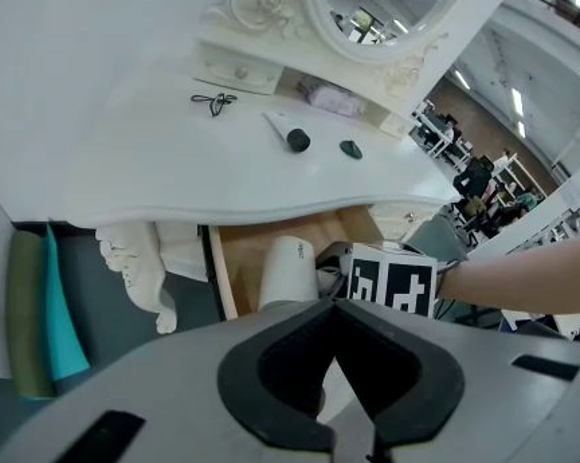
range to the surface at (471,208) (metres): 2.29
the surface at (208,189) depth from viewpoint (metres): 0.22
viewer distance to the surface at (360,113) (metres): 0.52
